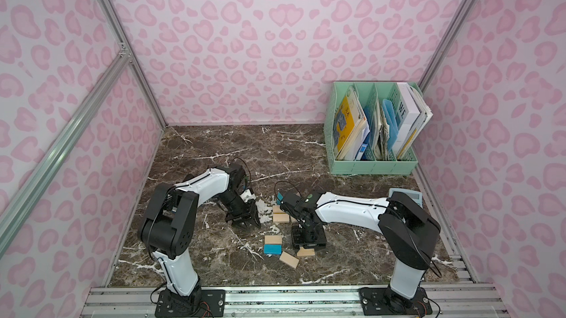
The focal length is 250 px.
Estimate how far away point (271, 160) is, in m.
1.093
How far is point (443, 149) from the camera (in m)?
1.007
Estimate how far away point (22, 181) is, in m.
0.568
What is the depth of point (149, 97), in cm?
111.2
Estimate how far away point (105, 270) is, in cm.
84.9
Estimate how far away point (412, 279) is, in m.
0.569
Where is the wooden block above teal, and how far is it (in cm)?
(269, 239), 86.8 cm
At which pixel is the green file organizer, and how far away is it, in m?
(374, 127), 0.940 m
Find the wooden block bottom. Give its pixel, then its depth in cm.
(291, 260), 82.3 cm
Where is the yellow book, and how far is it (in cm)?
(350, 117), 97.1 cm
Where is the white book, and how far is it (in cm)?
(413, 114), 90.1 cm
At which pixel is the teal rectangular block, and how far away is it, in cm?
(268, 248), 85.5 cm
